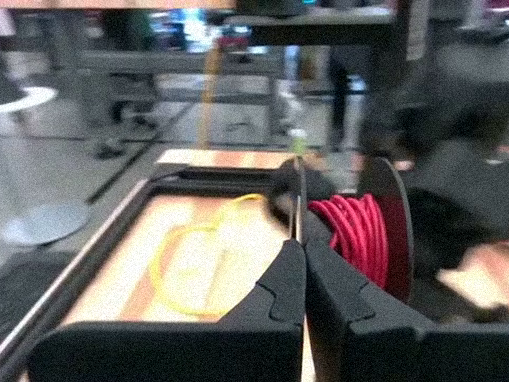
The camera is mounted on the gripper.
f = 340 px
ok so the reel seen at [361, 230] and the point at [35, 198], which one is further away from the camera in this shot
The point at [35, 198] is the farther one.

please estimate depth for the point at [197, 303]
Somewhere near 382 mm.

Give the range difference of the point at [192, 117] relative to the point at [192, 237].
2689 mm farther.

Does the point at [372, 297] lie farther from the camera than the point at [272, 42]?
nope

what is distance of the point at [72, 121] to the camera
Somewhere near 3160 mm.

